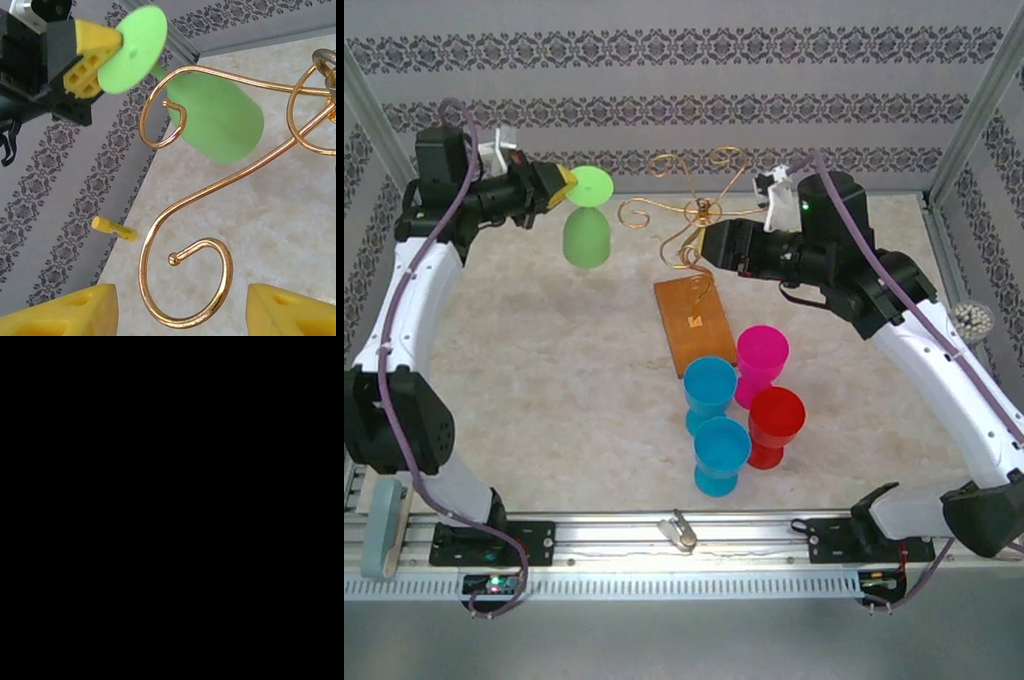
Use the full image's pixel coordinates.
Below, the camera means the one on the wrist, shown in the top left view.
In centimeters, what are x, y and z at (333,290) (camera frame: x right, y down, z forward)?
(20.9, 15.4, 39.4)

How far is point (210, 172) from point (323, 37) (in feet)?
1.05

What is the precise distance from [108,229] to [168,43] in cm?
50.3

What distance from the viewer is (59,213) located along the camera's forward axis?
2.468 ft

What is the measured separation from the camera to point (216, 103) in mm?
311

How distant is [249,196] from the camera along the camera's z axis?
0.55m

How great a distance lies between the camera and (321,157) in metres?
0.48

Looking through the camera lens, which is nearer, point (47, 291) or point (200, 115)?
point (200, 115)

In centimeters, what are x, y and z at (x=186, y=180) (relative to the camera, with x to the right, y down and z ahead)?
(4.0, 2.6, 67.9)

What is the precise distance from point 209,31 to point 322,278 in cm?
60.6

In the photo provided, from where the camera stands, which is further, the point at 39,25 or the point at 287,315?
the point at 39,25

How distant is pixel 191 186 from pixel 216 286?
0.21 meters

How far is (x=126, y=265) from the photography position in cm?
70.3

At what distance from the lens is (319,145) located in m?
0.49

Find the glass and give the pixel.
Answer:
(217,119)

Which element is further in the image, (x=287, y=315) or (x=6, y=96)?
(x=6, y=96)

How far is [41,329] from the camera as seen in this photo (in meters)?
0.07

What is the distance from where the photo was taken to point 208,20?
0.75 meters
